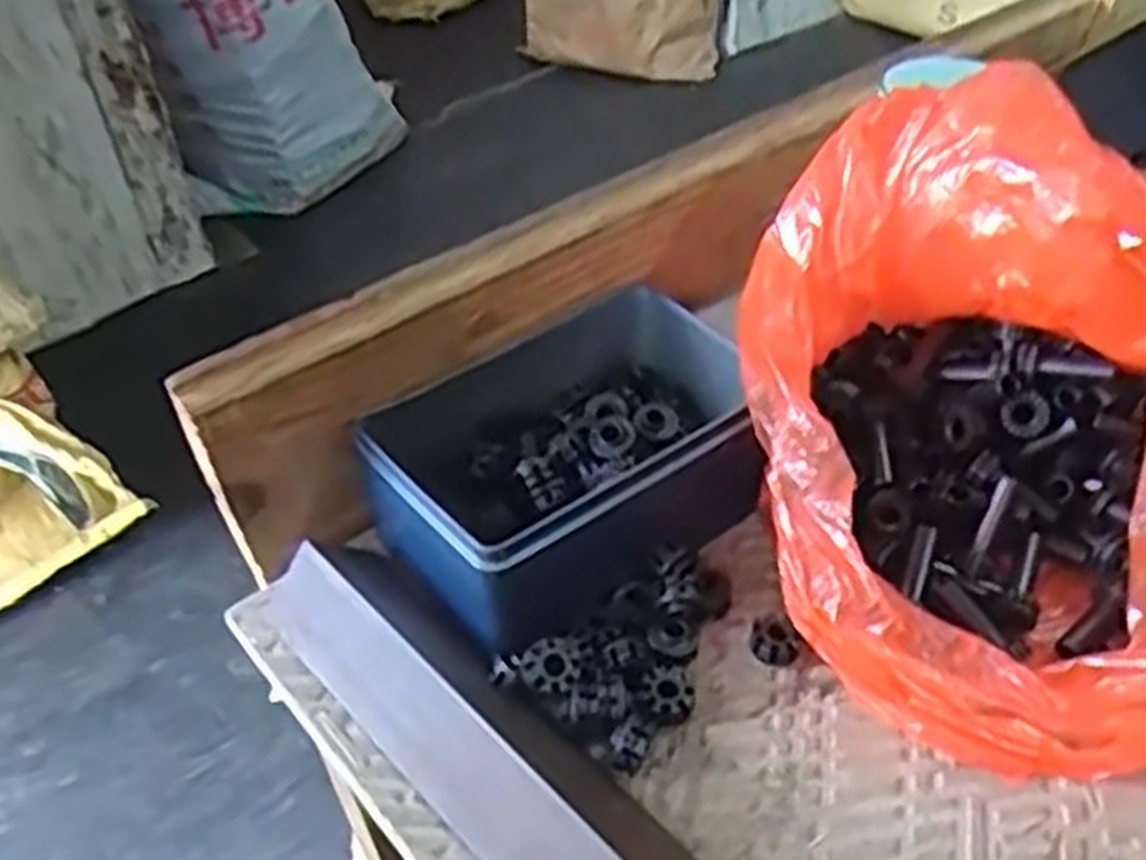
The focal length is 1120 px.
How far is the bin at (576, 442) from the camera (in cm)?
44.0
